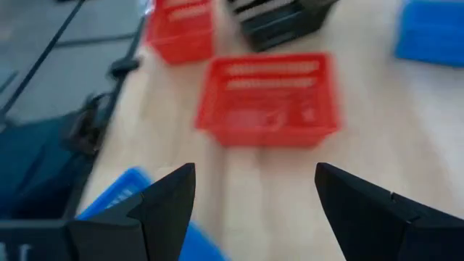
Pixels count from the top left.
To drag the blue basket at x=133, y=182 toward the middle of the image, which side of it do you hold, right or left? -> right
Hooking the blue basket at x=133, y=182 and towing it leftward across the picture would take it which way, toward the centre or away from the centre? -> away from the centre
